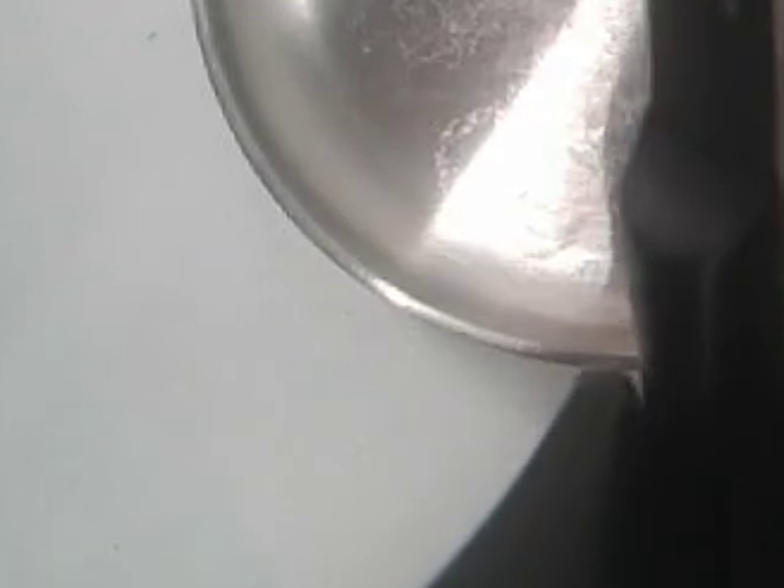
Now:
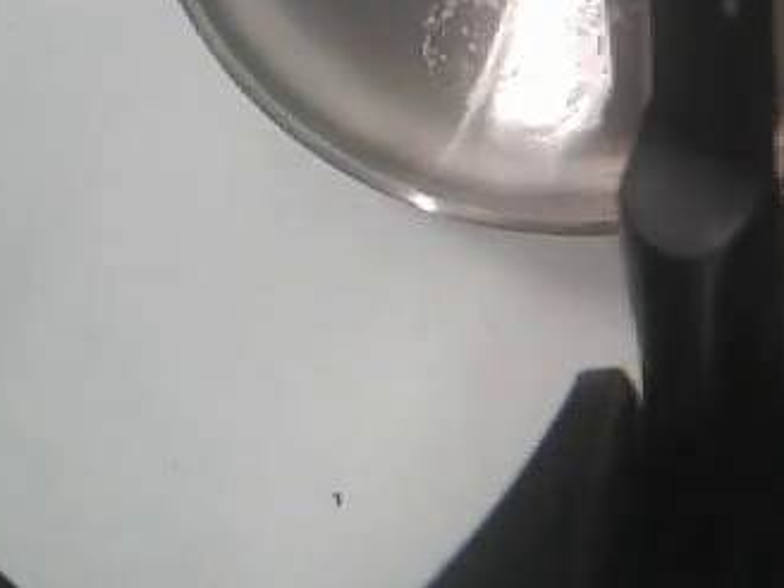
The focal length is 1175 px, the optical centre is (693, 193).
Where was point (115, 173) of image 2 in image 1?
[105, 229]
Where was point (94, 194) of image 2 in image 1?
[79, 247]
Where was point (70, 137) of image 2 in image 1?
[66, 187]
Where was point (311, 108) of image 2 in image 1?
[318, 199]
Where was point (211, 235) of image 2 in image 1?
[190, 306]
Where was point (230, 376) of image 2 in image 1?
[182, 450]
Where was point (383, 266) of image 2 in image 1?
[358, 363]
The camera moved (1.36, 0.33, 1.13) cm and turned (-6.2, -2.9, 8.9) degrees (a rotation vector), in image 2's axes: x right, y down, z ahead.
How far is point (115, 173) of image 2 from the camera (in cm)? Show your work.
Match in image 1: (105, 229)
Lens distortion: small
Without the rotation = (105, 229) rotated by (6.2, 2.9, -8.9) degrees = (181, 187)
Disparity in x = 181 - 115 = 66 px
Pixels from centre = 181 - 693 = -512 px
Depth = (focal length × move right - pixels from centre × move ahead) / disparity = (1175 × 1.36 - (-512) × 1.13) / 66 = (1598 - (-578.56)) / 66 = 2176.56 / 66 = 33.0 cm
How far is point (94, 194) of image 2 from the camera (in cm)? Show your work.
Match in image 1: (79, 247)
Lens distortion: small
Without the rotation = (79, 247) rotated by (6.2, 2.9, -8.9) degrees = (160, 208)
Disparity in x = 160 - 94 = 66 px
Pixels from centre = 160 - 693 = -533 px
Depth = (focal length × move right - pixels from centre × move ahead) / disparity = (1175 × 1.36 - (-533) × 1.13) / 66 = (1598 - (-602.29)) / 66 = 2200.29 / 66 = 33.3 cm
